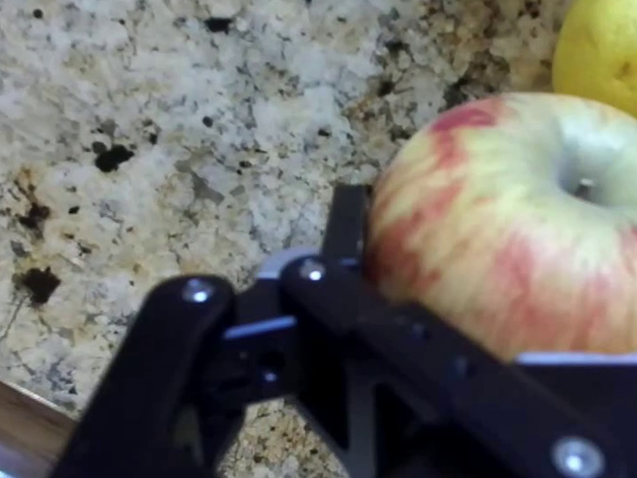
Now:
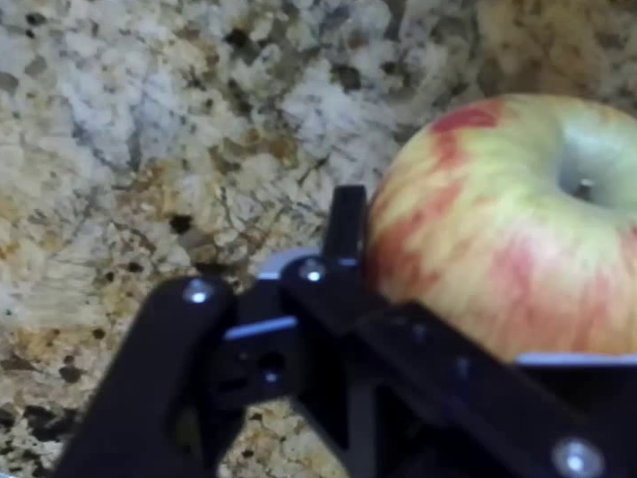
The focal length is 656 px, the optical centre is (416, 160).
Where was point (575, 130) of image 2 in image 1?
moved
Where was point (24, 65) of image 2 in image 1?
[230, 189]
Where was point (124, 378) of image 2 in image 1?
on the gripper
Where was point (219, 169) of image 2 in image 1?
hidden
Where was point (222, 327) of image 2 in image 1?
on the gripper
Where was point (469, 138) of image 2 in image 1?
moved
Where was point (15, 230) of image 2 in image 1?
hidden
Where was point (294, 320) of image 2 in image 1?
on the gripper
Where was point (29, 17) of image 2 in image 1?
[241, 163]
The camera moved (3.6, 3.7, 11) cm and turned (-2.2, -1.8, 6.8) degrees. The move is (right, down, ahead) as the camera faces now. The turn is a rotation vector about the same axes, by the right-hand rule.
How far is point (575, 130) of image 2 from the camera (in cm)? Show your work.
In image 1: it moved, so can't triangulate
Estimated depth ≈ 15.1 cm
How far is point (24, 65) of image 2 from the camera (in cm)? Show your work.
In image 1: (230, 189)
Lens distortion: small
Without the rotation = (230, 189) rotated by (2.2, 1.8, -6.8) degrees = (255, 184)
Disparity in x = 255 - 24 = 231 px
Pixels from centre = 255 - 416 = -161 px
Depth = (focal length · move right - pixels from centre · move ahead) / disparity = (656 · 3.6 - (-161) · 11) / 231 = (2361.6 - (-1771)) / 231 = 4132.6 / 231 = 17.9 cm
